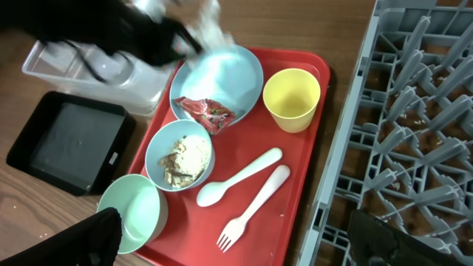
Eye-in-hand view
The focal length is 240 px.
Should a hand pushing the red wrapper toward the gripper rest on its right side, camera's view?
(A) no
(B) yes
A
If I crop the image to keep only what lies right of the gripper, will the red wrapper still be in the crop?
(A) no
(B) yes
A
